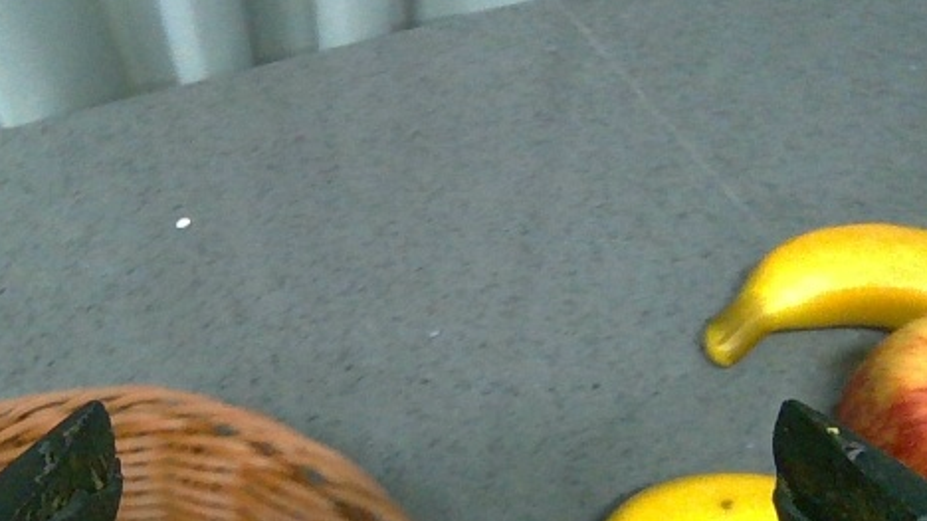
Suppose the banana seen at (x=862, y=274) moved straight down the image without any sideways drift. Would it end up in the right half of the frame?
Yes
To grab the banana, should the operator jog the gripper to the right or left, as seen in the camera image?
Right
